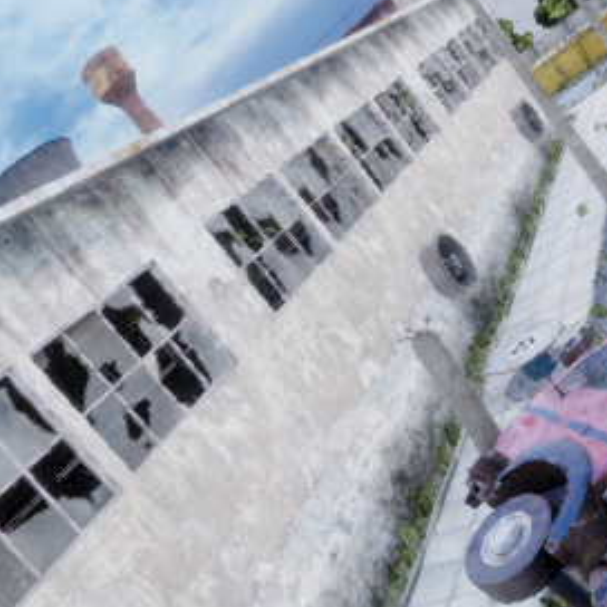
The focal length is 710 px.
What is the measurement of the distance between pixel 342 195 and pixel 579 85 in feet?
110

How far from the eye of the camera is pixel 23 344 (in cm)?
1086

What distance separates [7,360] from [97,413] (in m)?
23.6

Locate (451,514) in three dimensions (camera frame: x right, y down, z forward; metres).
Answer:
(3.05, 4.49, 15.03)

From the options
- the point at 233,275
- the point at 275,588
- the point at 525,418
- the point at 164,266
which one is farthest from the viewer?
the point at 233,275

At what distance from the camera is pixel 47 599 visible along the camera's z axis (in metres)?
9.17

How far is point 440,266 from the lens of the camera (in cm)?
2172

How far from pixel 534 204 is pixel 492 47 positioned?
1341 centimetres

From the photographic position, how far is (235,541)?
11.9m

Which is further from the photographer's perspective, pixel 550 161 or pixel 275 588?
pixel 550 161

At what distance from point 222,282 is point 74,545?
6624mm

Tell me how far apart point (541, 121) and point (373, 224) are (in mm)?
20640

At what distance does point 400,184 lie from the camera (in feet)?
78.3

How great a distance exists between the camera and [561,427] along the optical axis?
884 cm

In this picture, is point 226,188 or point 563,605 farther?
point 226,188

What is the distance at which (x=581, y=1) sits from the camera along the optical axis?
39.6 meters

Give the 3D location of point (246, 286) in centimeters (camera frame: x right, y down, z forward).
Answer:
(-131, -32, 1556)

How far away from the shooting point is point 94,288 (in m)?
12.5

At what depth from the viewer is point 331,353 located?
54.5 feet

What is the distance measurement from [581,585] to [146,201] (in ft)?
34.5

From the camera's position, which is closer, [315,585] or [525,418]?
[525,418]

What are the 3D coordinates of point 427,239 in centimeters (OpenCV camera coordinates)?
(380, -192, 2327)

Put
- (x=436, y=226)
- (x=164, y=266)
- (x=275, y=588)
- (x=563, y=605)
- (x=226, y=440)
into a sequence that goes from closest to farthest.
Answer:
1. (x=563, y=605)
2. (x=275, y=588)
3. (x=226, y=440)
4. (x=164, y=266)
5. (x=436, y=226)
